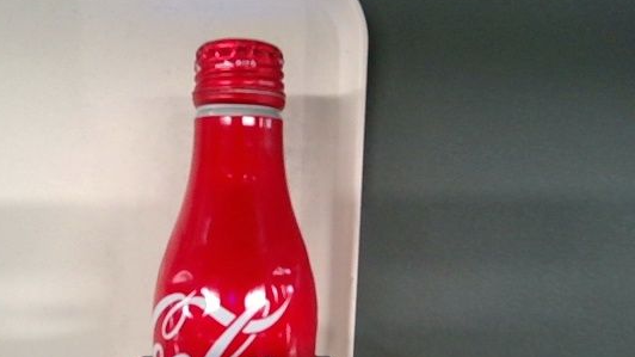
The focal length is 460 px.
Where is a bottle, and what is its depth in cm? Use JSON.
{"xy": [235, 299], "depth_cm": 11.8}
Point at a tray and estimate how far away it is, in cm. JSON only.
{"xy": [31, 68], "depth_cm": 19.6}
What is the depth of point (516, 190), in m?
0.206
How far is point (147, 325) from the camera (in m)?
0.211
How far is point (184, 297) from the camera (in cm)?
12.2
